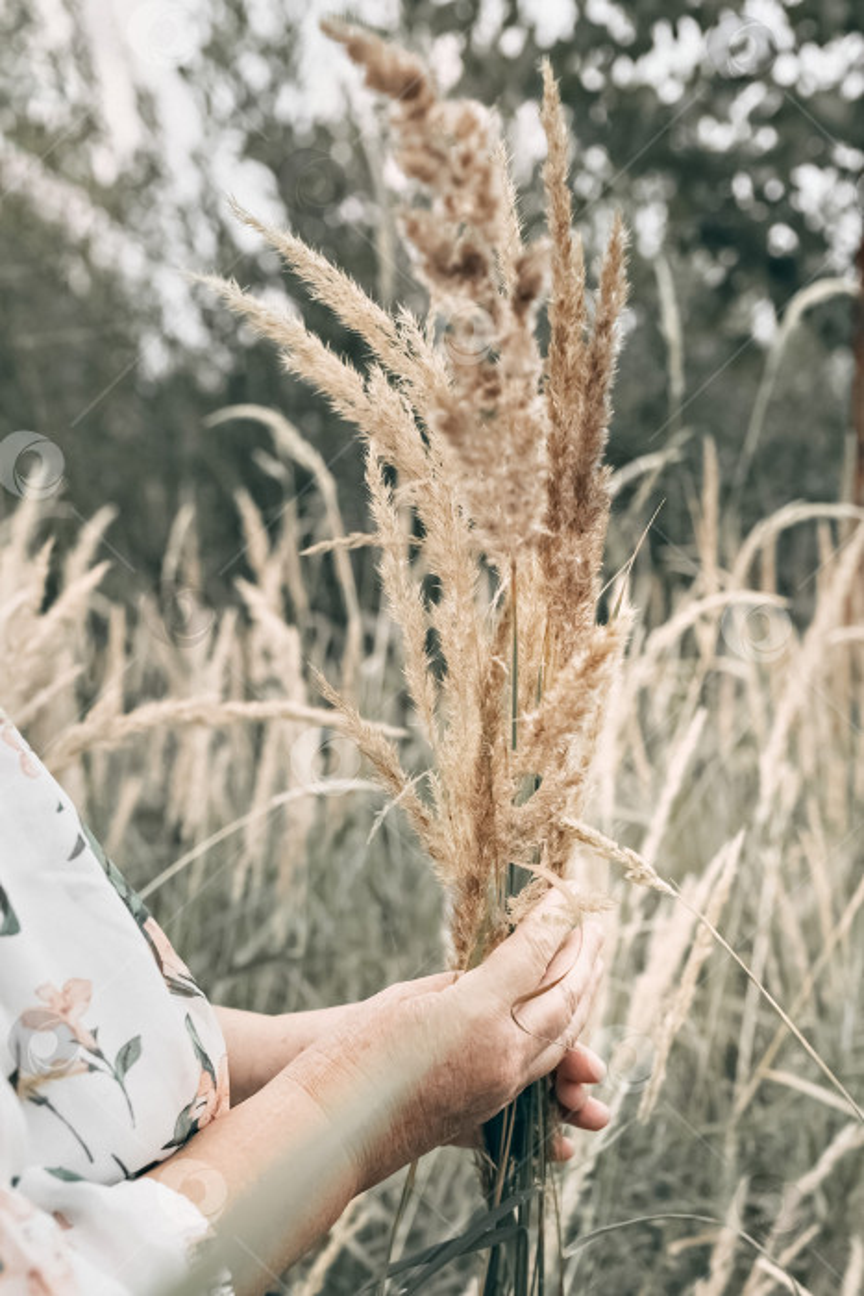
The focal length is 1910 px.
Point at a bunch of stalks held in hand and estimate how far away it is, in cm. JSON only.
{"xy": [481, 532], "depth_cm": 92.0}
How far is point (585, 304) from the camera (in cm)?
95.1
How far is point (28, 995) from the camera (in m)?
0.939
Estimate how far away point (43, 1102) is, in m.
0.924
